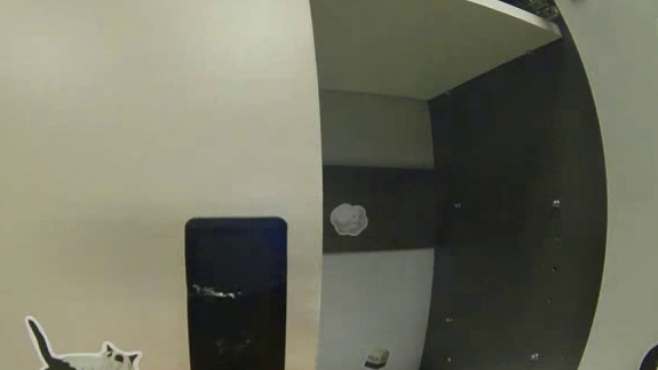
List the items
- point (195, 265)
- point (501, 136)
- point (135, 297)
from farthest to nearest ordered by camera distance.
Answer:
1. point (501, 136)
2. point (135, 297)
3. point (195, 265)

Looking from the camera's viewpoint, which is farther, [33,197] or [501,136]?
[501,136]

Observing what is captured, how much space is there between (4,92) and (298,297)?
166 millimetres

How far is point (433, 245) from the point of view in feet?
1.64

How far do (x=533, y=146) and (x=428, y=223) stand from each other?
0.22 m

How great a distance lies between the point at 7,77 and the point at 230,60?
10.4 centimetres

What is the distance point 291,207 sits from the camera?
141mm

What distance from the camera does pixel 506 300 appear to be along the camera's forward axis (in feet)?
1.14

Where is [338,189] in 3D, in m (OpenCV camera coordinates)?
(0.012, 0.006, 0.461)

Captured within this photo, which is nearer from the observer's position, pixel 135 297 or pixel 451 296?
pixel 135 297

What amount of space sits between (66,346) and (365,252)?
1.294ft

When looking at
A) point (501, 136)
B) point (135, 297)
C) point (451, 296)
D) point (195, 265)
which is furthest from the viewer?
point (451, 296)

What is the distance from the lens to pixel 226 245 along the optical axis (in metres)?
0.10

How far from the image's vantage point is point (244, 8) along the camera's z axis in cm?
14.6

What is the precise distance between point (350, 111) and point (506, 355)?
0.38 m

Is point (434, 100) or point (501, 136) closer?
point (501, 136)

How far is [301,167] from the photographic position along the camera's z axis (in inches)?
5.65

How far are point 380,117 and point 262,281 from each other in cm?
41.0

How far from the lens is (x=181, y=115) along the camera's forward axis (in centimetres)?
13.3

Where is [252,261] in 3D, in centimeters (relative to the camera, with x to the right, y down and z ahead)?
(-2.2, 2.5, 10.3)

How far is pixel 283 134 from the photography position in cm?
14.3

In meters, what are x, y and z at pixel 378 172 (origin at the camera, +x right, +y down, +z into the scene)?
(0.065, -0.019, 0.476)

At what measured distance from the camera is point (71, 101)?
0.391ft
